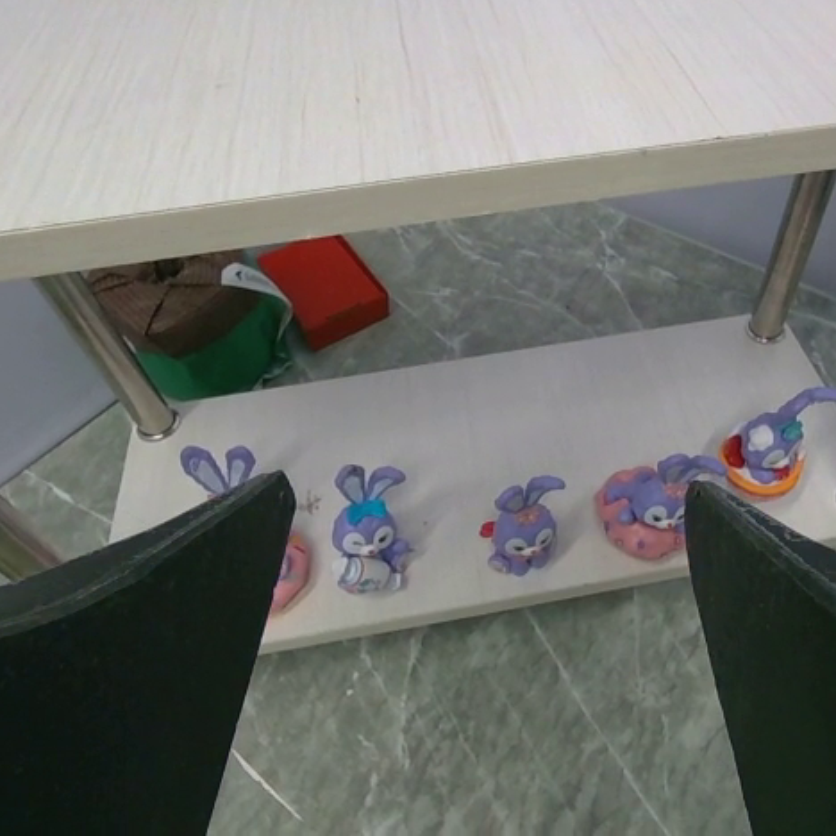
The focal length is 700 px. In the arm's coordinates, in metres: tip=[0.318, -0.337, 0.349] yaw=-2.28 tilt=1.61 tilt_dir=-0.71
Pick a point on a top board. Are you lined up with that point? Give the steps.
Top board: pixel (134, 120)
Where the gripper would land if it went straight down: (526, 827)
Error right in the picture: about -0.114 m
Error up in the picture: about 0.128 m
Picture right, in the arm's axes = (cos(yaw), sin(yaw)) = (cos(-2.28), sin(-2.28)) = (-0.651, -0.759)
Picture up, in the arm's axes = (-sin(yaw), cos(yaw)) = (0.759, -0.651)
Move = error right * picture right + error up * picture up = -0.114 * (-0.651, -0.759) + 0.128 * (0.759, -0.651) = (0.171, 0.003) m
Goal = tip + move = (0.318, -0.337) + (0.171, 0.003) = (0.489, -0.334) m
Distance to move = sqrt(0.171^2 + 0.003^2) = 0.171 m
Lined up (within 0.02 m)? 0.171 >= 0.02, so no
